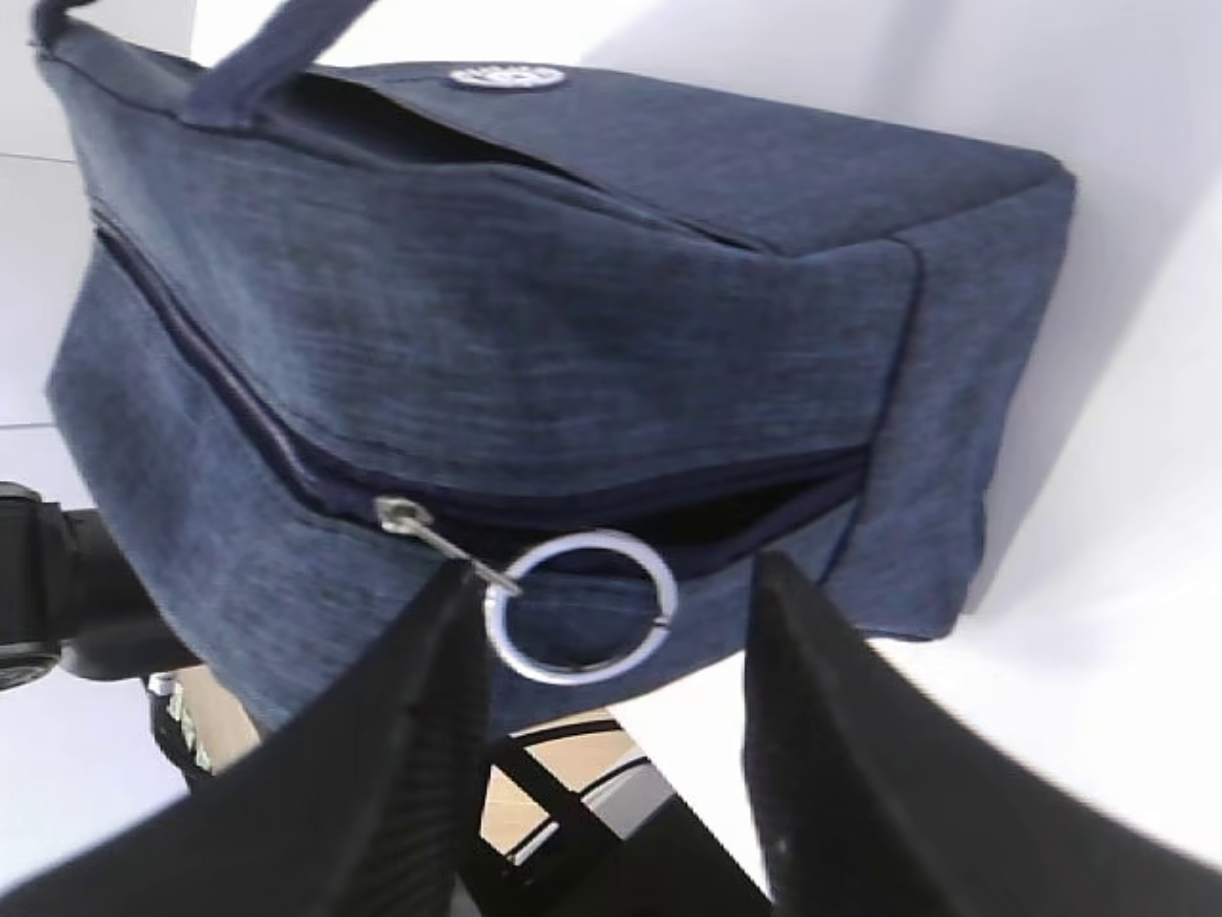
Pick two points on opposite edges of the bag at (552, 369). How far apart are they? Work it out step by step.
Real span ≈ 25.0 cm
Endpoints: (57, 357), (1013, 381)
Apparent span = √((1013 - 57)² + (381 - 357)²) = 956 px
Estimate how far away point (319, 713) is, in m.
0.082
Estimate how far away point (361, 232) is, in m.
0.132
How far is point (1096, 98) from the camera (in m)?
0.237
